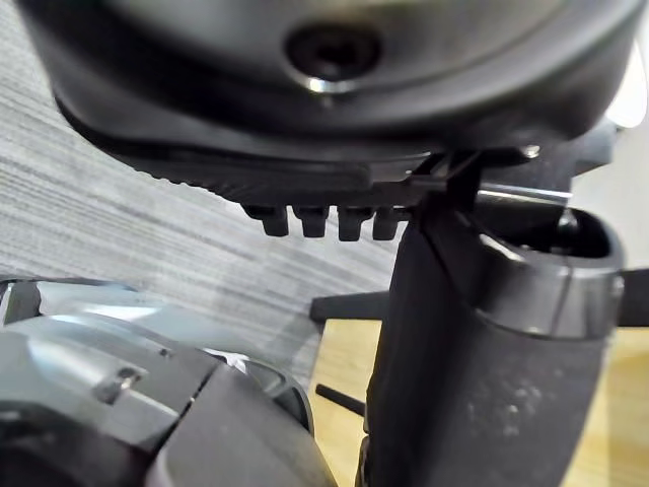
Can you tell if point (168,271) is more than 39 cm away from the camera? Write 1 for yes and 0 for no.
1

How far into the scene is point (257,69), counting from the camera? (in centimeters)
4.0 cm

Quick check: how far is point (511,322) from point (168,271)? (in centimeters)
68.2 cm

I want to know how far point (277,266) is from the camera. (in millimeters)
747 mm

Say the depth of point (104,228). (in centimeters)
56.8 cm

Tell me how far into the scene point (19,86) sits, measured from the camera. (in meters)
0.524 m

